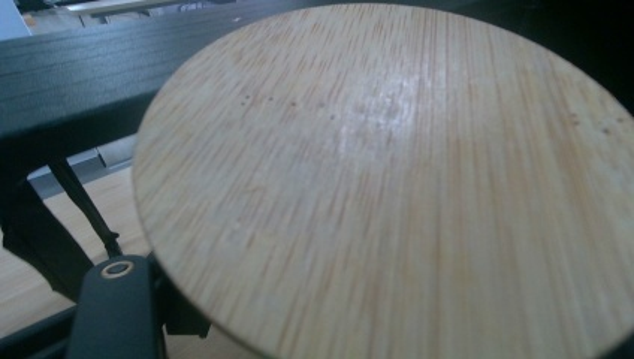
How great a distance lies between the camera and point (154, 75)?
0.505ft

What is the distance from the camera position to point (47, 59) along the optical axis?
0.628 ft

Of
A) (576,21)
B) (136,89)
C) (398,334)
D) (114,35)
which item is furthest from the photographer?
(576,21)

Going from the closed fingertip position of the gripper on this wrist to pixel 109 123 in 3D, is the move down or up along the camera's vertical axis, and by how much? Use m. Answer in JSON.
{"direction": "up", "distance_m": 0.030}

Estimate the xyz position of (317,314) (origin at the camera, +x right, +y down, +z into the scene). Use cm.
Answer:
(0.0, 2.2, 5.2)

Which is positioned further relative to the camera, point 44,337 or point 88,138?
point 88,138

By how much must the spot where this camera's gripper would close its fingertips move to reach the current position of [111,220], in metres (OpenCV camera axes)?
(-0.262, 0.043, 0.283)

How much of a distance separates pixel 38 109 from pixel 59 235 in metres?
0.05

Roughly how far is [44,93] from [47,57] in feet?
0.24

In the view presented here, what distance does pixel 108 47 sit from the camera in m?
0.21

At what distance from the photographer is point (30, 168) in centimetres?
12.0

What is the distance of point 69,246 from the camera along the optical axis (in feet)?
0.47

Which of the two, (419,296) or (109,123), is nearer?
(419,296)

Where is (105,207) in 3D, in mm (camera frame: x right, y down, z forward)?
(-274, 35, 418)

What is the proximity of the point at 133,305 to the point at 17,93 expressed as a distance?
5.49 inches

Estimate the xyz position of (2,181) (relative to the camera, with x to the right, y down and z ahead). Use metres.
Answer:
(-0.114, 0.001, 0.117)

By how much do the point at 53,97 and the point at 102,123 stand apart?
0.03 m

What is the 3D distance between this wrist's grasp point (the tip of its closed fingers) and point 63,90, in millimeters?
137

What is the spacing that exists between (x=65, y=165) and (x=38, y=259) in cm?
20.4

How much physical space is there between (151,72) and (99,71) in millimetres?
33

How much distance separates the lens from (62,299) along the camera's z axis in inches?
12.23

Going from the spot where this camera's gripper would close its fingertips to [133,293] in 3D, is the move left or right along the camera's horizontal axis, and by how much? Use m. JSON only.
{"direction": "left", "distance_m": 0.051}

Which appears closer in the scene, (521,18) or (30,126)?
(30,126)

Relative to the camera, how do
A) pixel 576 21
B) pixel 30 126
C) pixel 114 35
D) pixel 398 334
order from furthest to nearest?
1. pixel 576 21
2. pixel 114 35
3. pixel 30 126
4. pixel 398 334

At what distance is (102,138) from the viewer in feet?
0.43

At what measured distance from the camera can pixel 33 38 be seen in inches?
9.56

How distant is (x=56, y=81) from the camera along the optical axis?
15.6cm
